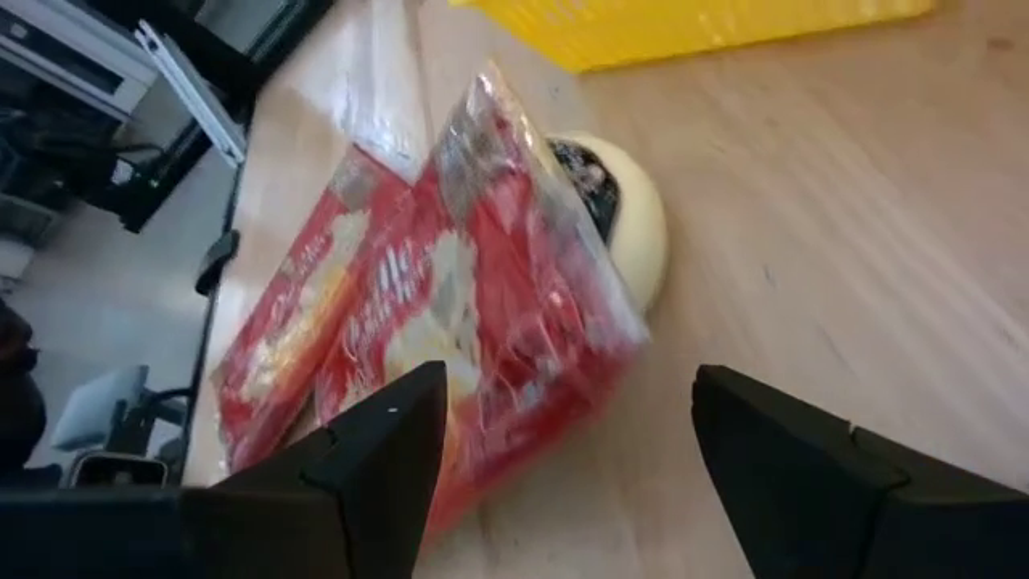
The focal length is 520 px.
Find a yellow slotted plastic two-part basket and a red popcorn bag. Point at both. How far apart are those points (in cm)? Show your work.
Yellow slotted plastic two-part basket: pixel (590, 34), depth ≈ 17.9 cm
Red popcorn bag: pixel (274, 359), depth ≈ 25.8 cm
Difference in the image plane ≈ 19.1 cm
Depth difference = 25.8 − 17.9 = 7.9 cm
Straight-line distance = √(difference in the image plane² + depth difference²) = √(19.1² + 7.9²) = 20.7 cm
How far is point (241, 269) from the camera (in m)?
0.38
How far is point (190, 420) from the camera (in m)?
0.34
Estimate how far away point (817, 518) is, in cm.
6.8
